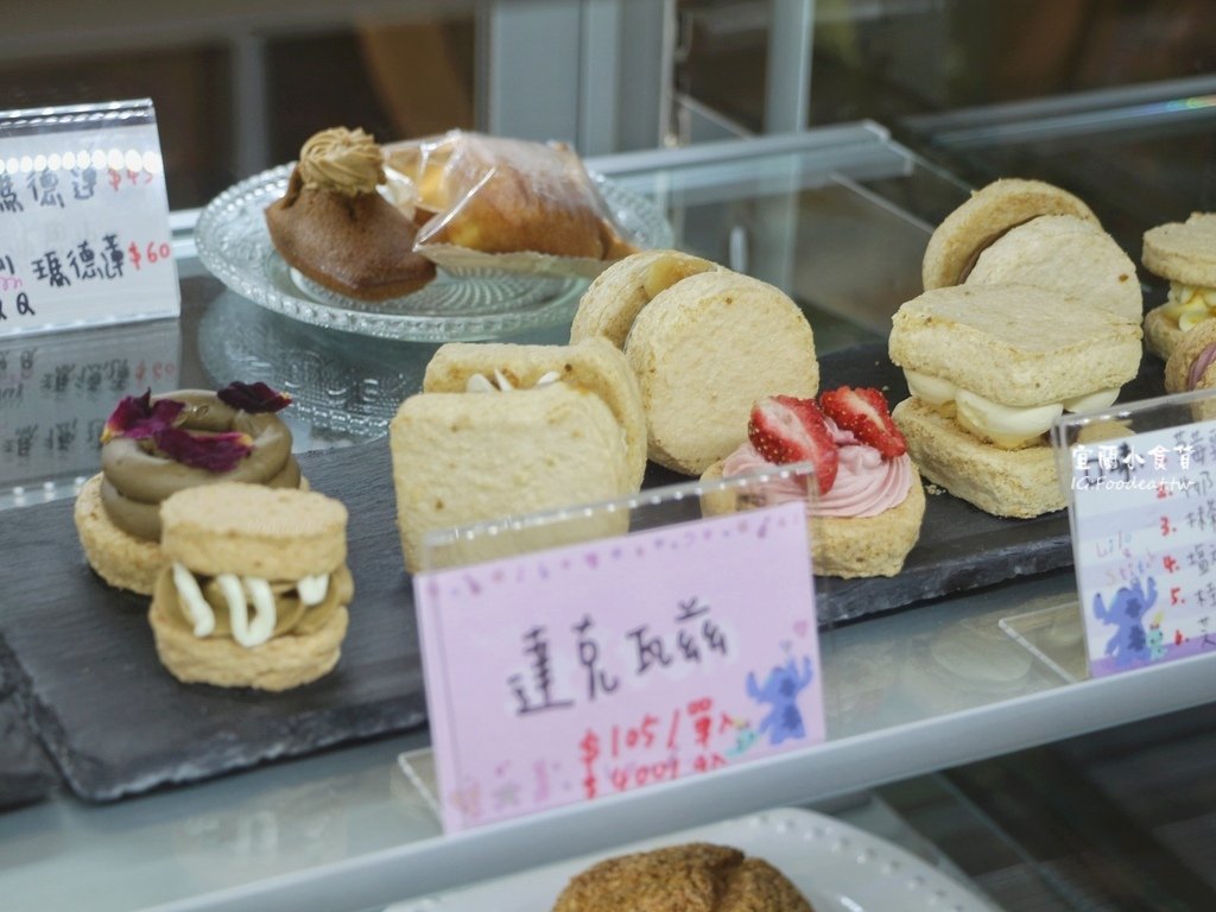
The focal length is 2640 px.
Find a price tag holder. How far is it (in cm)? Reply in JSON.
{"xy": [621, 653], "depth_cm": 55.2}
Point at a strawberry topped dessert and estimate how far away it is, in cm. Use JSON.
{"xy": [844, 476], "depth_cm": 66.2}
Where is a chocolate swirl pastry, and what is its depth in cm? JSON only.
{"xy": [172, 466], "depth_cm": 61.8}
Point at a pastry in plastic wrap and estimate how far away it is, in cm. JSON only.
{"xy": [506, 198], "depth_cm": 80.7}
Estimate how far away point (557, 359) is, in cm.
64.1
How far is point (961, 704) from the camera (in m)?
0.607
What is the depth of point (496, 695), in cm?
54.3
